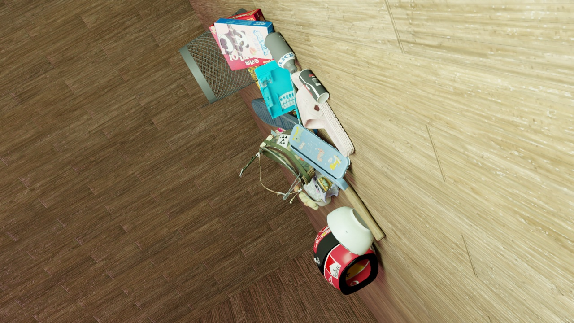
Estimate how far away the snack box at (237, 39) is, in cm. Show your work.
Edge pixels: (216, 41), (273, 27)
Actual span: about 15.7 cm
Span in the image = sqrt((273 - 216)^2 + (41 - 27)^2) = 59 px
Focal length: about 410 px
Depth = focal length * actual span / span in the image = 410 * 15.7 / 59 = 109.1 cm
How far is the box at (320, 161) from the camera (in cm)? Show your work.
Edge pixels: (289, 140), (347, 185)
Actual span: about 19.9 cm
Span in the image = sqrt((347 - 289)^2 + (185 - 140)^2) = 73 px
Depth = focal length * actual span / span in the image = 410 * 19.9 / 73 = 111.8 cm
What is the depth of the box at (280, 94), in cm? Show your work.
Edge pixels: (256, 68), (299, 121)
Actual span: about 18.4 cm
Span in the image = sqrt((299 - 256)^2 + (121 - 68)^2) = 68 px
Depth = focal length * actual span / span in the image = 410 * 18.4 / 68 = 110.9 cm
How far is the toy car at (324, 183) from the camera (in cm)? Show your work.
Edge pixels: (317, 177), (329, 190)
Actual span: about 5.1 cm
Span in the image = sqrt((329 - 317)^2 + (190 - 177)^2) = 18 px
Depth = focal length * actual span / span in the image = 410 * 5.1 / 18 = 116.2 cm
